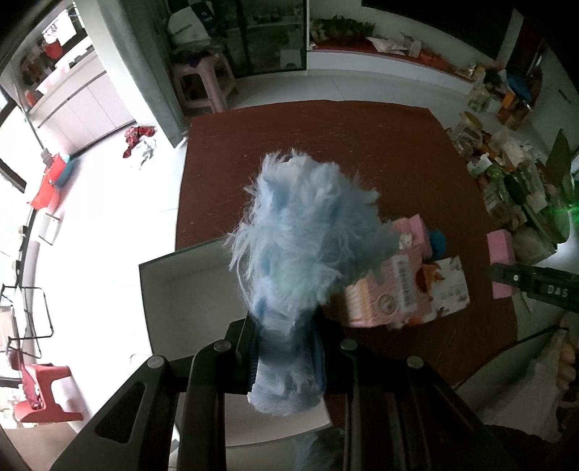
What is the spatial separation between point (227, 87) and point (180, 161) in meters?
0.64

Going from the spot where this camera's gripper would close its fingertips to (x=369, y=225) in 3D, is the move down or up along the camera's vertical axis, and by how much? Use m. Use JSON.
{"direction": "up", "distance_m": 0.045}

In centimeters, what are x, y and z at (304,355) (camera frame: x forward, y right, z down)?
(9.6, 0.9, 5.1)

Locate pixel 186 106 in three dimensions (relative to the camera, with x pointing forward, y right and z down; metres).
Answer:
(1.217, -0.685, -0.976)

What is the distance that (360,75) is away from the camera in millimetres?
1503

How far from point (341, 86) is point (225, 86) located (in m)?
0.95

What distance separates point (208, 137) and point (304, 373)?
1.873ft

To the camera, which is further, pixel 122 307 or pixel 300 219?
pixel 122 307

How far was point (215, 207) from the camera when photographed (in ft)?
1.39

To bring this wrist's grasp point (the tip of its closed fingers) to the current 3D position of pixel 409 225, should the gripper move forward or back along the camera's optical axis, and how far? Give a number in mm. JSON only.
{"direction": "forward", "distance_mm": 200}

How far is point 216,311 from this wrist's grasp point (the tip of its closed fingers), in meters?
0.24

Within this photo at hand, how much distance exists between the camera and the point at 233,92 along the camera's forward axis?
1.44 meters

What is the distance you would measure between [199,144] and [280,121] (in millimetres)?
214

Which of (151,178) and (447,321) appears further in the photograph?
(151,178)

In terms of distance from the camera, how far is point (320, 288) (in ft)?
0.30

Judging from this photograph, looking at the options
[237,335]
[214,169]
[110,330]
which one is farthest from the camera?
[110,330]

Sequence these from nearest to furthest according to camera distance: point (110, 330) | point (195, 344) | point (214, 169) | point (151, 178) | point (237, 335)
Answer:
point (237, 335) < point (195, 344) < point (214, 169) < point (110, 330) < point (151, 178)

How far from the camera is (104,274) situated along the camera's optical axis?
96.3cm

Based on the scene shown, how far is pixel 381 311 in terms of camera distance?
0.20m

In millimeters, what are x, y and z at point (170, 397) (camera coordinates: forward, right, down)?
(59, -41, 54)

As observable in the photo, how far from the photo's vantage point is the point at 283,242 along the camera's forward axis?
0.304ft

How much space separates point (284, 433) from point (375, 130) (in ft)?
2.24

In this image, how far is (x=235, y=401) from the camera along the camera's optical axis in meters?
0.28

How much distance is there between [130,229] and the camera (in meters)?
1.05

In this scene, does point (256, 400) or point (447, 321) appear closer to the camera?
point (256, 400)

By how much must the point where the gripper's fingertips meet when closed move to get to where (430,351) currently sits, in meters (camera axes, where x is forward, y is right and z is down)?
(0.170, 0.254, 0.148)

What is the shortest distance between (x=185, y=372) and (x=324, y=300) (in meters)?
0.06
